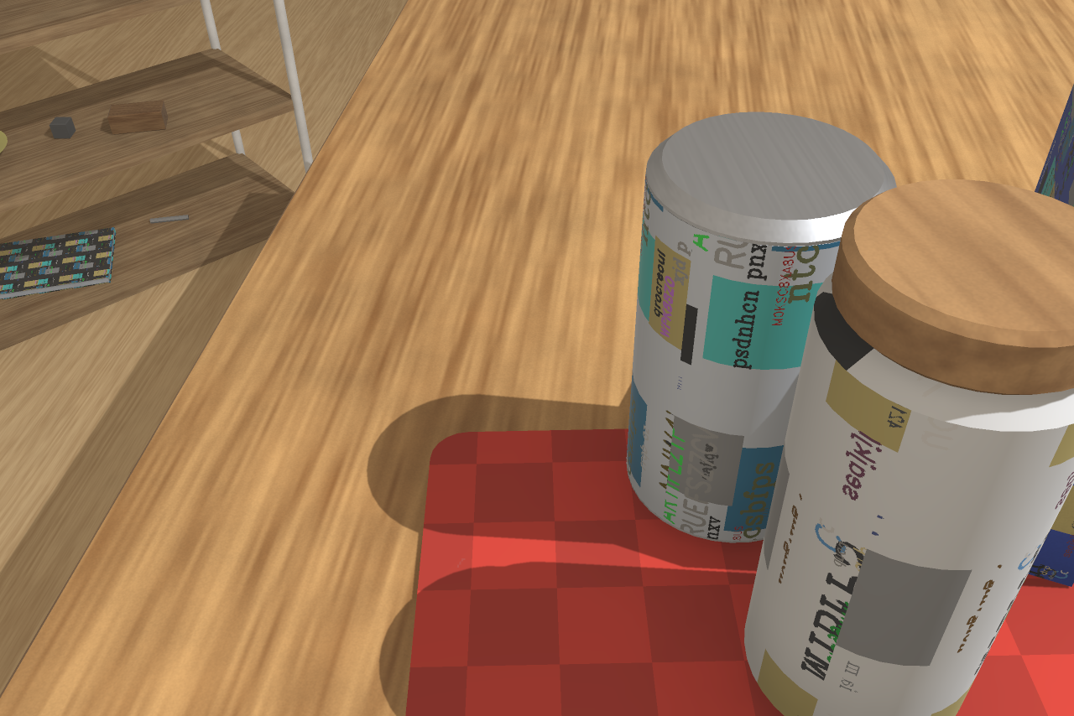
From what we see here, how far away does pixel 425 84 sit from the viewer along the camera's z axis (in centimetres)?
58.7

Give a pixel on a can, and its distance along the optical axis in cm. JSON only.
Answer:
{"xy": [732, 307], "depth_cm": 25.2}

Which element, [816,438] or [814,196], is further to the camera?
[814,196]

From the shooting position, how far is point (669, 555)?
12.30 inches

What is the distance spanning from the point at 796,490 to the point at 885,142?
1.174 feet

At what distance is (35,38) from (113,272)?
41.0cm

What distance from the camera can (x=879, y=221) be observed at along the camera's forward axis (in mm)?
196

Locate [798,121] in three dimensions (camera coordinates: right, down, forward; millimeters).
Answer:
(74, -67, 277)

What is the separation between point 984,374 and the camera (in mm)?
174

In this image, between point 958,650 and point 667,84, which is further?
point 667,84

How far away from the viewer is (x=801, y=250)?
0.238 metres

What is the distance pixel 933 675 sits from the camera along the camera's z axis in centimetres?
23.2

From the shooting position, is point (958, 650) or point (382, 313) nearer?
point (958, 650)

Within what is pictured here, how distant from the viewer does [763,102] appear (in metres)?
0.562

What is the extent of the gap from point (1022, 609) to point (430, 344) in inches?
9.12

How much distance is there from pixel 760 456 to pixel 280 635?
153 millimetres

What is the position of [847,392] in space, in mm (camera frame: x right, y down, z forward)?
(62, 7, 194)

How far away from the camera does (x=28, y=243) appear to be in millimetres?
1622
